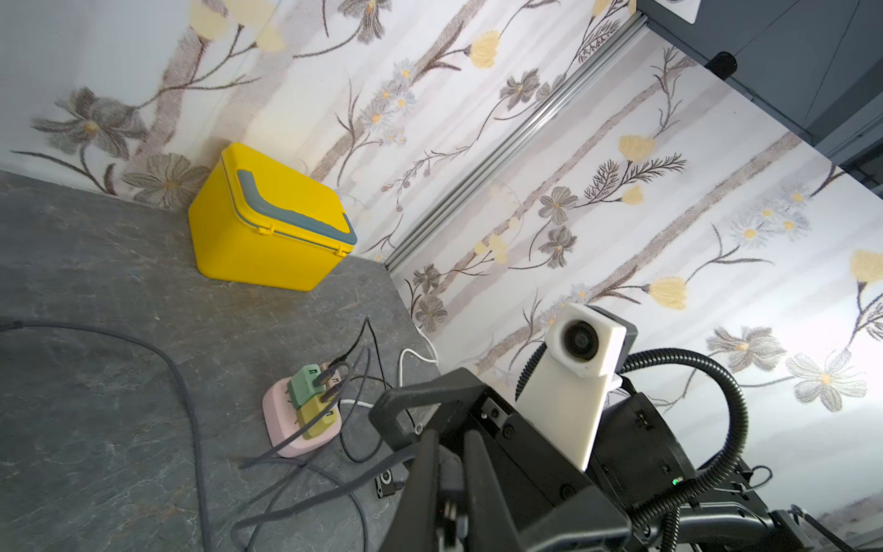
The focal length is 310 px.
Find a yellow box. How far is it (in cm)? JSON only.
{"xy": [271, 228], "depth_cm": 46.3}
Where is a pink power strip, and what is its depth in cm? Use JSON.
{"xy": [280, 416], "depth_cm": 41.8}
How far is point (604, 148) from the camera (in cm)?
81.0
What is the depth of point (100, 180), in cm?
45.1
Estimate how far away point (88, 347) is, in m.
0.330
